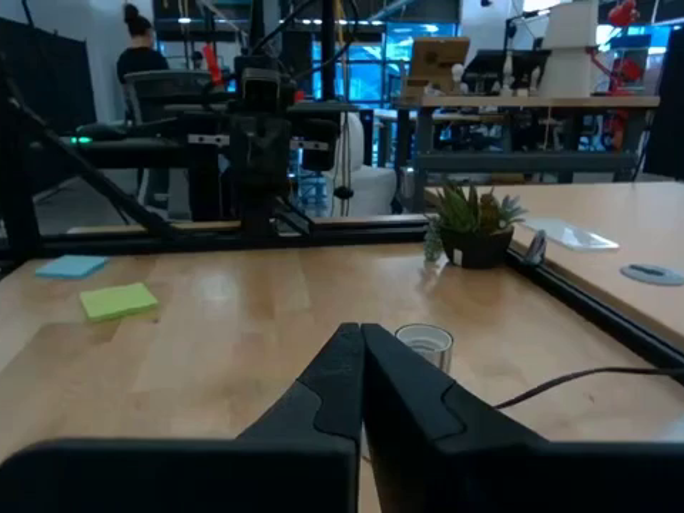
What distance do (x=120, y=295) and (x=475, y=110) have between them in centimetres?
274.9

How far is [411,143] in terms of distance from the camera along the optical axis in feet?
9.56

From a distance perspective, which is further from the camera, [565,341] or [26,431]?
[565,341]

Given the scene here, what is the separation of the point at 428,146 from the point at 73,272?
223.2 cm

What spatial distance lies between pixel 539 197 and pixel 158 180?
1.55m

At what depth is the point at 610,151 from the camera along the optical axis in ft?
9.07

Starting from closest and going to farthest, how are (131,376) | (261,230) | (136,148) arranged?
(131,376)
(261,230)
(136,148)

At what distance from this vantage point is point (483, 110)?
2.91m

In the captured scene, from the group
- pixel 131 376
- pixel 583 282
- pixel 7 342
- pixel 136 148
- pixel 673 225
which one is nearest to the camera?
pixel 131 376

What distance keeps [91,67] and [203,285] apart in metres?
4.86

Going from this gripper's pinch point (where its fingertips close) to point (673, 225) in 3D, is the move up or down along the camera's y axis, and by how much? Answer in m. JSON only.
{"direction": "up", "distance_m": 0.077}

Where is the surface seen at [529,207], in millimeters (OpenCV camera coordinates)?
(415, -110, 1056)

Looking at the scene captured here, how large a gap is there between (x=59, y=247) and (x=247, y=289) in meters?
0.35

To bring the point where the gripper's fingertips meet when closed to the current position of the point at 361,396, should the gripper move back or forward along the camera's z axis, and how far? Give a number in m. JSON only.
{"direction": "back", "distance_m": 0.036}

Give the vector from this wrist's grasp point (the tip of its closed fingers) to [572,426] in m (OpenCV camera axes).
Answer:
(0.169, 0.109, 0.247)

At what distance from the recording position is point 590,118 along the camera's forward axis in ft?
9.27

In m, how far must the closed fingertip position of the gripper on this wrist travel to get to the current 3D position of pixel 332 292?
0.48

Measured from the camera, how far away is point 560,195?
118.1 cm

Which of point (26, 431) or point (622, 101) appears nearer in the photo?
point (26, 431)

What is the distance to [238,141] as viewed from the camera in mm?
541

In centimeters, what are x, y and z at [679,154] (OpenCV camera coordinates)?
(261.0, -79.2, 373.9)

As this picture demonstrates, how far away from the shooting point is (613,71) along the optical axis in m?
2.72

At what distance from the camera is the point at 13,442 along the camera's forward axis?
31.9cm

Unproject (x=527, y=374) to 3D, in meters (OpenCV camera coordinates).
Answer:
(0.166, 0.106, 0.424)

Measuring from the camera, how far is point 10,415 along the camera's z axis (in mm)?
347

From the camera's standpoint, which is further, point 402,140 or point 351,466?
point 402,140

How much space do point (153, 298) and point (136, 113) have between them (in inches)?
63.31
